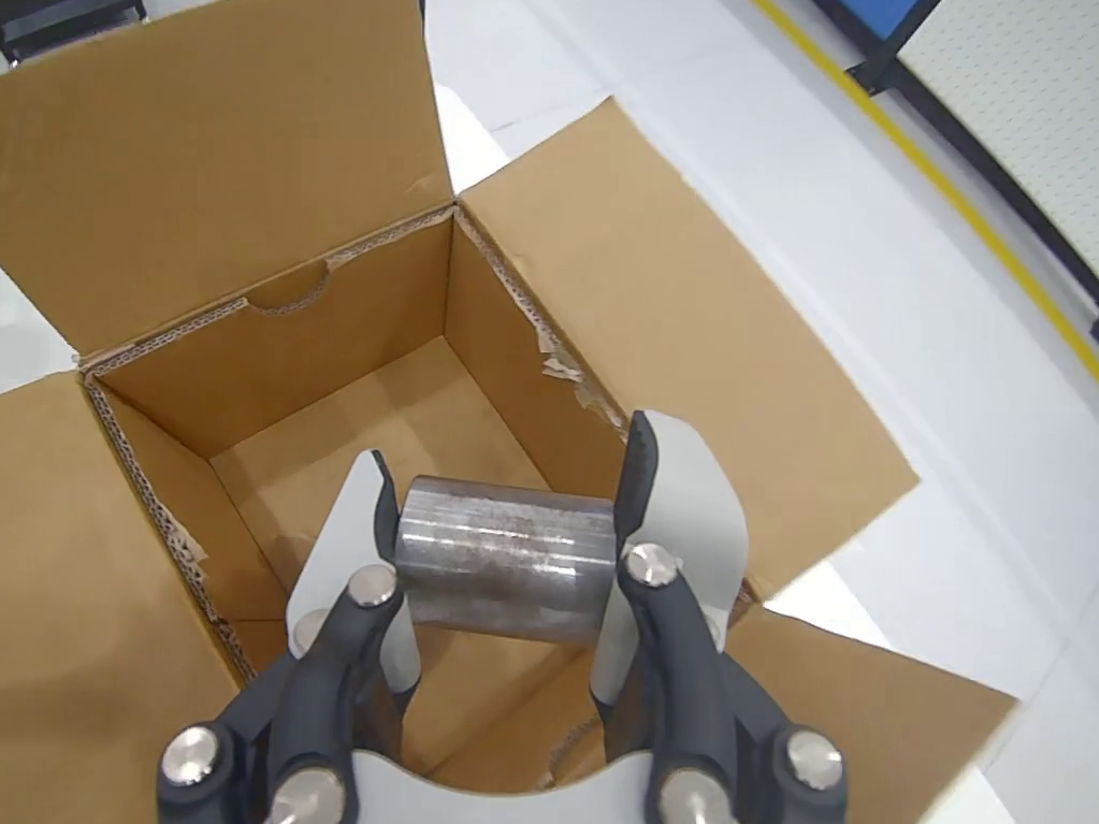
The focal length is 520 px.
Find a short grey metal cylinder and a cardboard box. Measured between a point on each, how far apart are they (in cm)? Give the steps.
Short grey metal cylinder: pixel (486, 559), depth ≈ 11.0 cm
Cardboard box: pixel (219, 196), depth ≈ 24.2 cm
Difference across the image ≈ 19.7 cm
Depth difference = 24.2 − 11.0 = 13.2 cm
Distance = √(difference across the image² + depth difference²) = √(19.7² + 13.2²) = 23.7 cm
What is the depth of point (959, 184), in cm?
169.2
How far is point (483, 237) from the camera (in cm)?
31.7
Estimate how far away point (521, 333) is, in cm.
33.4
